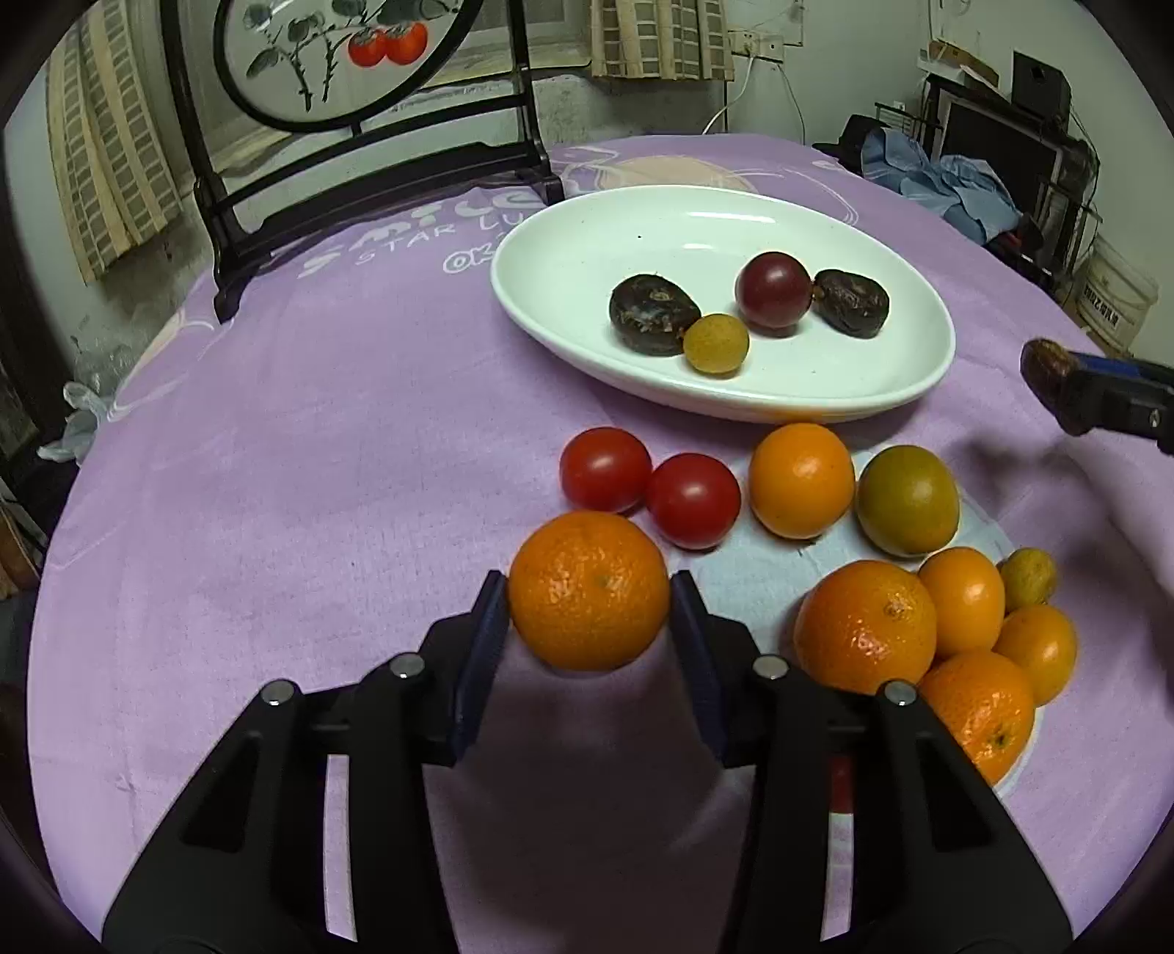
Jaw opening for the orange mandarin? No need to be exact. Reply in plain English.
Just about 0.04 m.
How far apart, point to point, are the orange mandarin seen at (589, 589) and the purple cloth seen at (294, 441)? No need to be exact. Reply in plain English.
I get 0.17 m.
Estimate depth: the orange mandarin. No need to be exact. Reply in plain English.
It's 0.10 m away.
